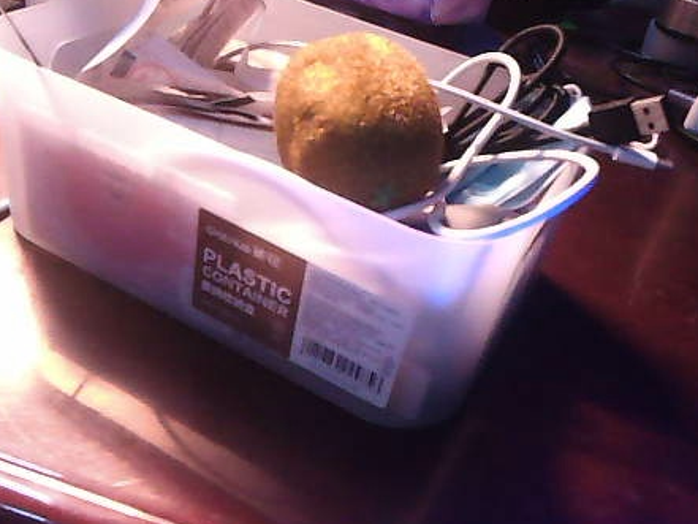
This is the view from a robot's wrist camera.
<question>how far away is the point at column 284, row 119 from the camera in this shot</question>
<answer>About 25.3 centimetres</answer>
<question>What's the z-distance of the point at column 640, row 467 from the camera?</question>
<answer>About 26.6 centimetres</answer>
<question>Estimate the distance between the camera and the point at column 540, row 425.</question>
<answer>About 27.5 centimetres</answer>
